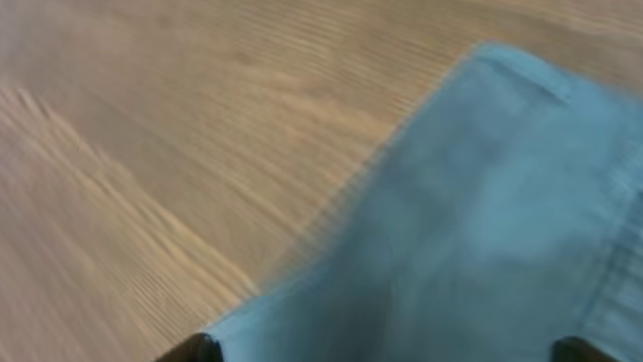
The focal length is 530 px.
distance camera the spot at pixel (x=606, y=188)
In cm, please.
Answer:
approximately 22.1 cm
Need depth of the spot at pixel (x=236, y=296) from the camera. In cm, please.
Answer:
approximately 32.3 cm
How far away does the spot at pixel (x=454, y=293) sit from the point where this was shot? In cm, please.
Answer:
approximately 24.8 cm
closer to camera: the spot at pixel (x=312, y=39) or the spot at pixel (x=512, y=285)?
Answer:
the spot at pixel (x=512, y=285)
The spot at pixel (x=236, y=296) and the spot at pixel (x=312, y=39): distance? In cm, please.
Answer:
approximately 17.2 cm
The spot at pixel (x=196, y=139) is how far from the camera? In cm, please.
Answer:
approximately 38.3 cm
Please report the distance between the lens and the spot at pixel (x=226, y=241). In cm, please.
Answer:
approximately 34.0 cm
